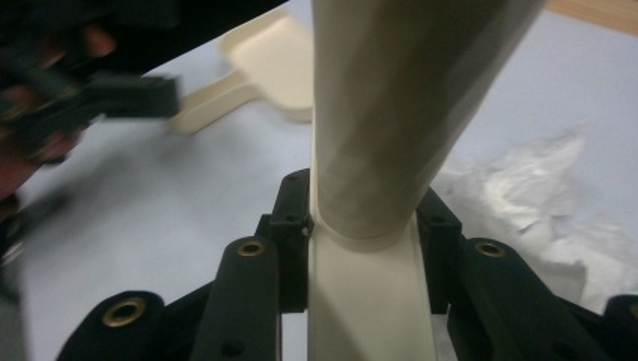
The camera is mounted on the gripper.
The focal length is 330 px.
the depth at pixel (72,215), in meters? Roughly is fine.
It's 0.26 m away.
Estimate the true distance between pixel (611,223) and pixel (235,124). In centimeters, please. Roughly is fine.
The distance is about 28 cm.
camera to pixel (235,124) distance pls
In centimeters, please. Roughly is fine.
Roughly 29 cm from the viewpoint.
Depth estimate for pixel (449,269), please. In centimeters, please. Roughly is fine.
It's about 8 cm away.
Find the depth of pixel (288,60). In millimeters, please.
Depth: 339 mm.
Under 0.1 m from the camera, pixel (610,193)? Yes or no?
no
